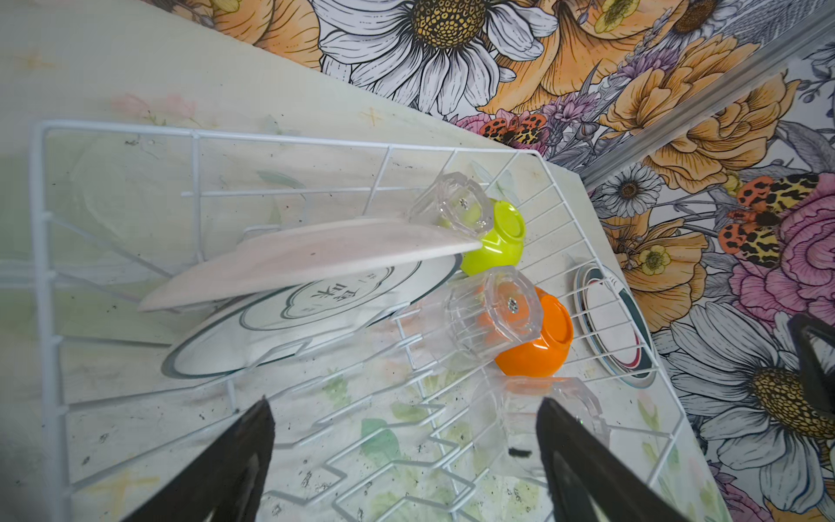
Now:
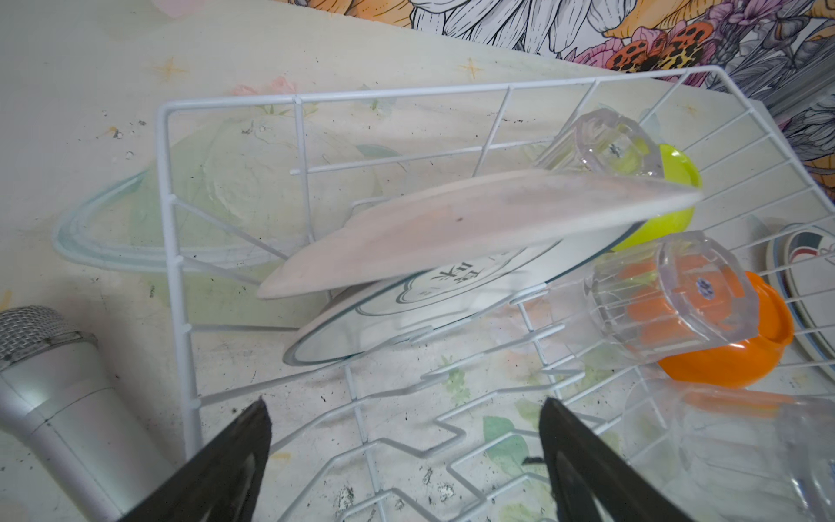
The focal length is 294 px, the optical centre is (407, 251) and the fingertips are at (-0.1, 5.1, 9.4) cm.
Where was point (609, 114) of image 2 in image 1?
[461, 176]
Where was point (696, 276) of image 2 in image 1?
[508, 296]
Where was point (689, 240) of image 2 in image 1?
[505, 271]
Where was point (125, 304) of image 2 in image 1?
out of view
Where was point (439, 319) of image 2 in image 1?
[326, 334]
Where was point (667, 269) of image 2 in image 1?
[488, 291]
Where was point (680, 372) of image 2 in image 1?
[509, 369]
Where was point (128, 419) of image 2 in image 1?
out of view
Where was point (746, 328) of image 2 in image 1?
[533, 332]
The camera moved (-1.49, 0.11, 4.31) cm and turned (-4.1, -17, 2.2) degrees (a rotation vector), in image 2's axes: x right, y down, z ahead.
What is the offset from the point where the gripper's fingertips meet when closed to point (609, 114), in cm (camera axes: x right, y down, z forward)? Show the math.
In image 1: (461, 176)
Lens distortion: small
Without the rotation = (461, 176) rotated by (4.1, 17, -2.2) degrees = (558, 139)
Shift in x = 558 - 609 = -51 px
Pixels from centre = 558 - 407 = 151 px
Depth = (focal length * move right - pixels from centre * move ahead) / shift = (294 * (-1.49) - 151 * 4.31) / (-51) = (-438.06 - 650.81) / (-51) = -1088.87 / (-51) = 21.4 cm
Right of the camera ~ 14.9 cm
Down from the camera ~ -9.3 cm
Offset = (right, down, depth) - fingertips = (14.9, -9.3, 21.4) - (-0.1, 5.1, 9.4) = (15.0, -14.4, 12.0) cm
Between the fingers? no
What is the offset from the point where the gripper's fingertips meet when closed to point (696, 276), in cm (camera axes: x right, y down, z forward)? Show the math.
In image 1: (508, 296)
Lens distortion: small
Without the rotation = (508, 296) rotated by (4.1, 17, -2.2) degrees = (620, 274)
Shift in x = 620 - 696 = -76 px
Pixels from centre = 620 - 407 = 213 px
Depth = (focal length * move right - pixels from centre * move ahead) / shift = (294 * (-1.49) - 213 * 4.31) / (-76) = (-438.06 - 918.03) / (-76) = -1356.09 / (-76) = 17.8 cm
Right of the camera ~ 17.6 cm
Down from the camera ~ 1.4 cm
Offset = (right, down, depth) - fingertips = (17.6, 1.4, 17.8) - (-0.1, 5.1, 9.4) = (17.7, -3.7, 8.4) cm
Between the fingers? no
